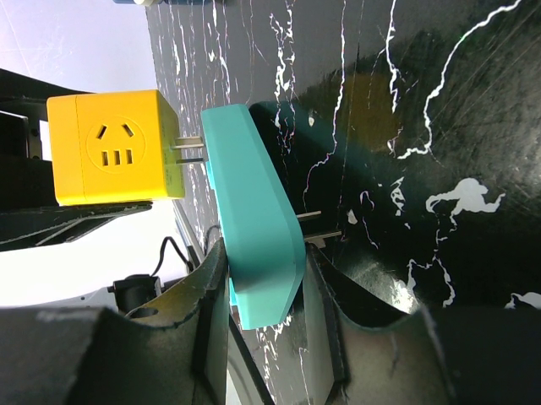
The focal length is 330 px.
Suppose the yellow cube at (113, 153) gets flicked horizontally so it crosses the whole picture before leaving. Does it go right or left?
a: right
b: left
a
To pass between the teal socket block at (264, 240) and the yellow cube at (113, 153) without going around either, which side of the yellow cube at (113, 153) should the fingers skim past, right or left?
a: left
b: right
b
